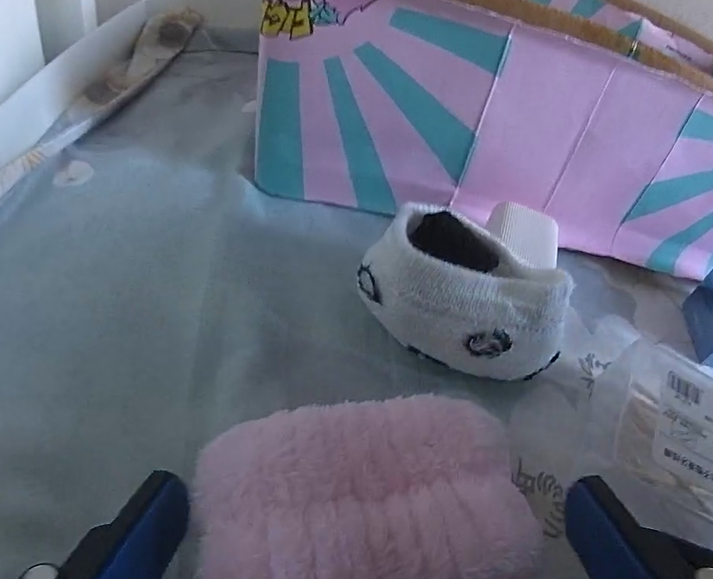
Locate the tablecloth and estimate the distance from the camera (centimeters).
(67, 352), 16.2 centimetres
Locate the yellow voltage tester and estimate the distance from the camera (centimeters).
No yellow voltage tester in this image
